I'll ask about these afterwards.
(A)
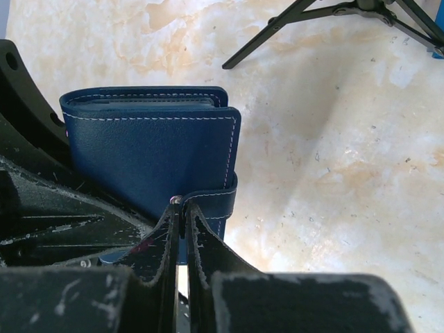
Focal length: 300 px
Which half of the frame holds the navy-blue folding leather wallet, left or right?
Left
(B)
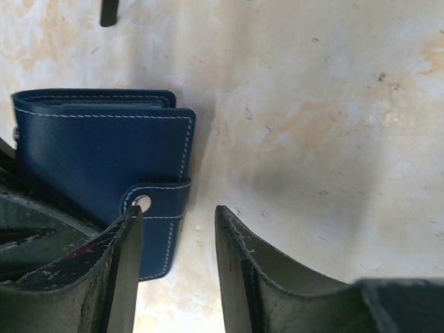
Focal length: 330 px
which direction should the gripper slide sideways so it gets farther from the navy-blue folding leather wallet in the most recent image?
Right
